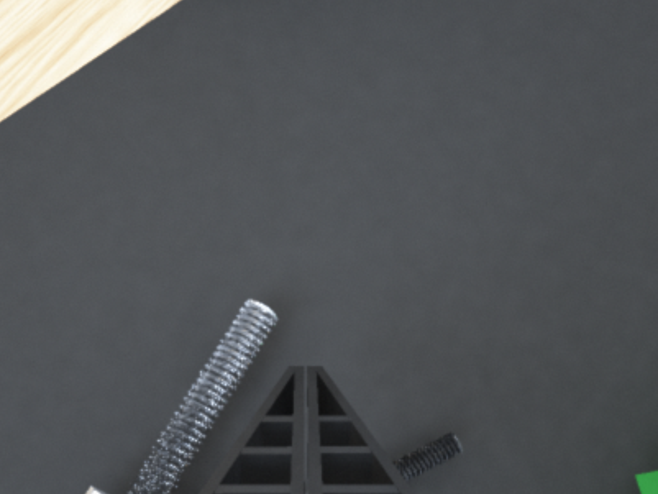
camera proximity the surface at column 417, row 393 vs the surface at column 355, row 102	the surface at column 417, row 393
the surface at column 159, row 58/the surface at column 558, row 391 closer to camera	the surface at column 558, row 391
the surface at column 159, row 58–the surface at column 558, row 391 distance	15.9cm
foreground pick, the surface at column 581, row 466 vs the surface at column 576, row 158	the surface at column 581, row 466
